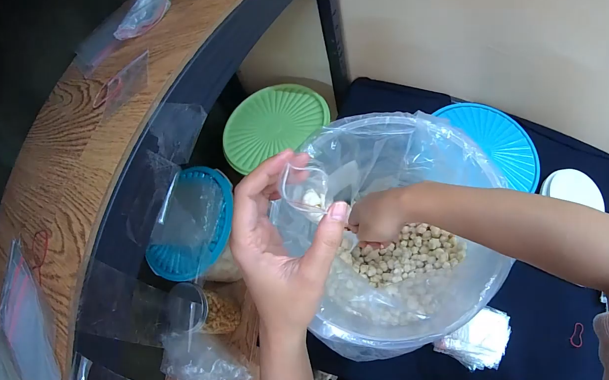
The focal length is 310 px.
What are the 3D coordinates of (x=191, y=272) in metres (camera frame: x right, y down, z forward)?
(-0.206, 0.136, 0.504)

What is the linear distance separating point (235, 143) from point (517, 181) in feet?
1.65

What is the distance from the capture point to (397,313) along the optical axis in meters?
0.29

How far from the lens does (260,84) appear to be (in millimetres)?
752

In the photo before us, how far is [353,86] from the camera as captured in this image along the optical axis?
55.5cm

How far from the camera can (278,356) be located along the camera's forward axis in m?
0.21

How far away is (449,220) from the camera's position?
0.21 meters

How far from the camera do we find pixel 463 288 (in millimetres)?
280

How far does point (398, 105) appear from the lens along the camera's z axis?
514 mm

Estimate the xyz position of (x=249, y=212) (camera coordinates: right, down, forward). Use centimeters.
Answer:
(-3.4, 1.3, 18.4)

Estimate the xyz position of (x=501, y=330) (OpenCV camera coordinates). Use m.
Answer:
(0.252, 0.185, 0.308)

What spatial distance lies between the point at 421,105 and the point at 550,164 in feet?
0.82

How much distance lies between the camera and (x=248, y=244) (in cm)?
18.4

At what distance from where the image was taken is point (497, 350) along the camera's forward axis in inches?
11.74

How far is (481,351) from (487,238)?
8.67 inches
